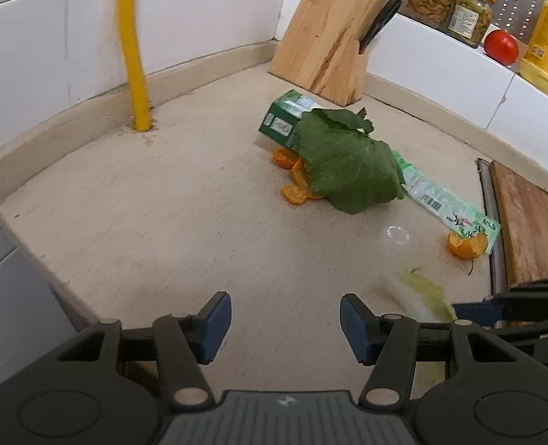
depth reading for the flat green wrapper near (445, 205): 13.3 inches
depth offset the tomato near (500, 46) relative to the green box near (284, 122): 4.4 inches
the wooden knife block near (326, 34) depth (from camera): 17.1 inches
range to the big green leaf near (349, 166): 11.4 inches
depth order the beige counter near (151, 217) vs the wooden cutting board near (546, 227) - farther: the wooden cutting board
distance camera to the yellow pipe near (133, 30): 10.5 inches
